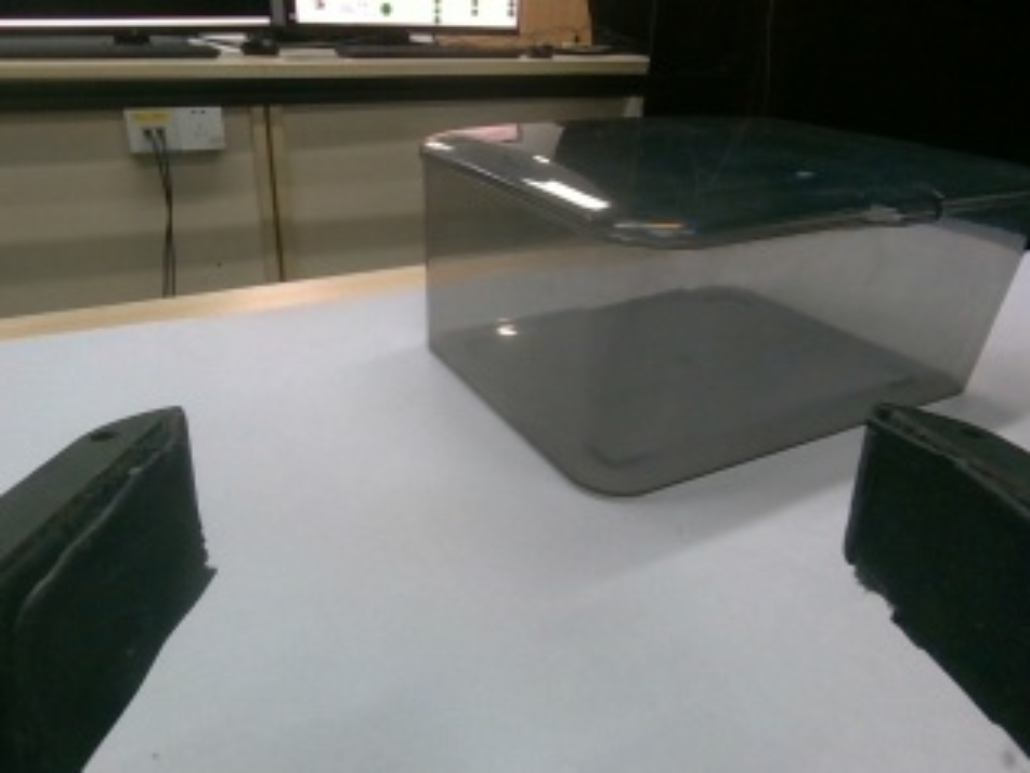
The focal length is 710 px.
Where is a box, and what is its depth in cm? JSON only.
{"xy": [716, 280], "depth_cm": 22.3}
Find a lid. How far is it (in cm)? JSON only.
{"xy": [664, 183], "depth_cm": 24.7}
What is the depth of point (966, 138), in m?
1.207
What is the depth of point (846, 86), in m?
1.373
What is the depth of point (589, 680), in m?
0.187
